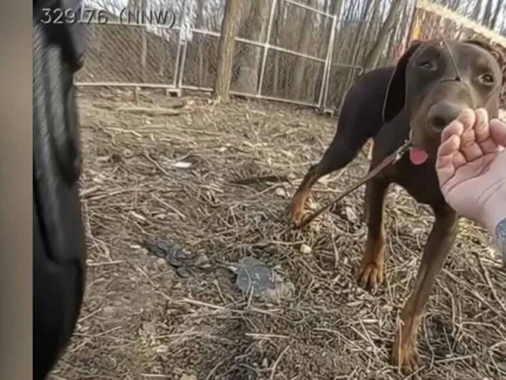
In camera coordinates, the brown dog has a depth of 2.87 m.
